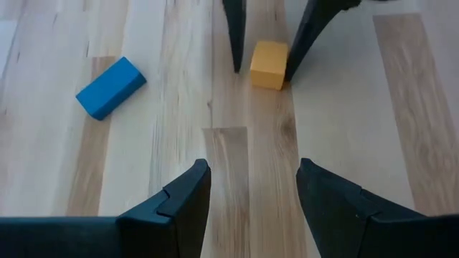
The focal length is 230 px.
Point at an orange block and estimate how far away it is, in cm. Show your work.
Position in the image: (268, 65)
Opposite edges: (264, 86), (272, 41)
Apparent size = √((272 − 264)² + (86 − 41)²) = 46 px
Physical size ≈ 3.9 cm
Depth = focal length × physical size ÷ apparent size = 230 × 3.9 ÷ 46 = 19.5 cm
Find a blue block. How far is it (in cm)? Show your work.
Position in the image: (104, 94)
Opposite edges: (86, 109), (135, 67)
Apparent size = √((135 − 86)² + (109 − 67)²) = 65 px
Physical size ≈ 5.9 cm
Depth = focal length × physical size ÷ apparent size = 230 × 5.9 ÷ 65 = 20.9 cm
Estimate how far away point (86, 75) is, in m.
0.24
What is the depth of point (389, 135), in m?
0.20
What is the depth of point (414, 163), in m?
0.19
